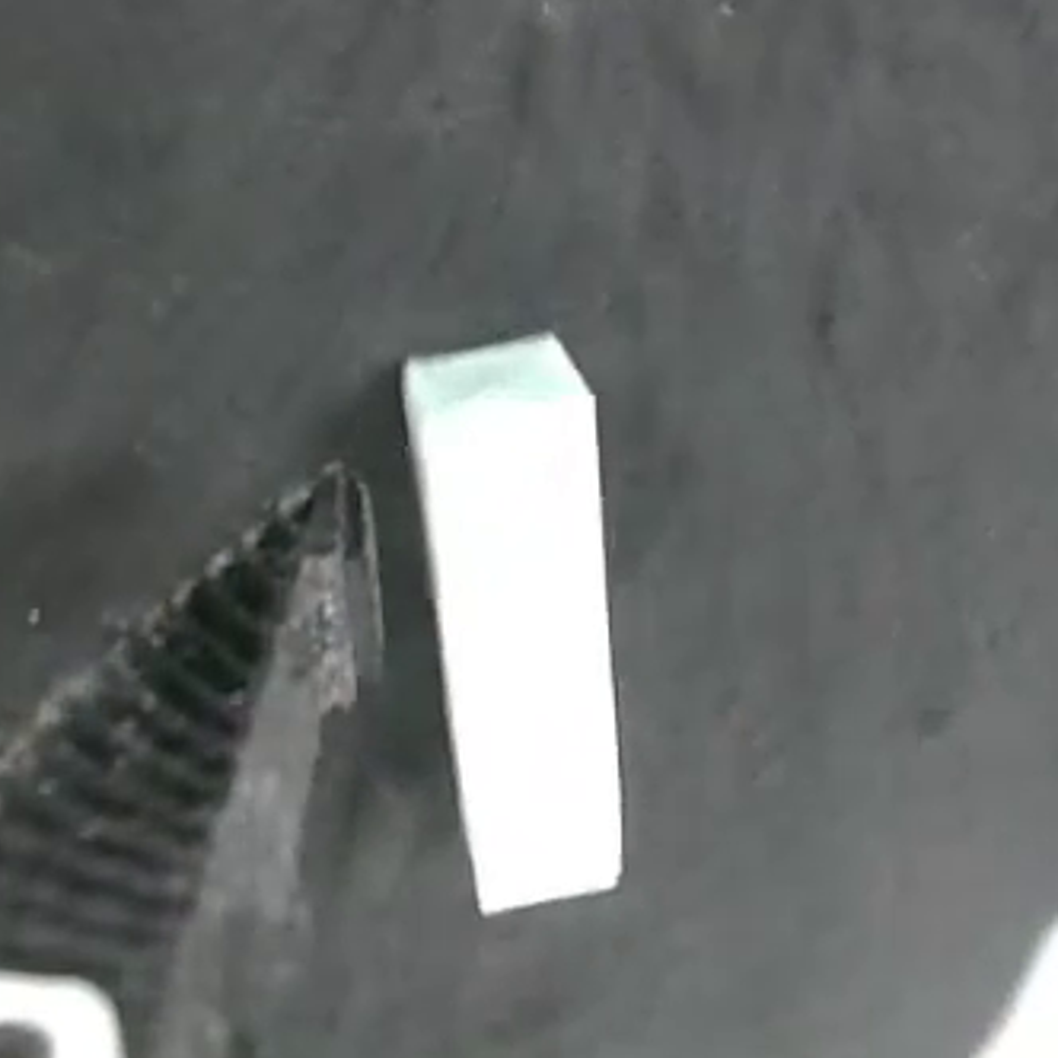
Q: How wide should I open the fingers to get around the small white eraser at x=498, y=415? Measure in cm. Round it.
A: 2
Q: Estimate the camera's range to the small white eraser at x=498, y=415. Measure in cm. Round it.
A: 14
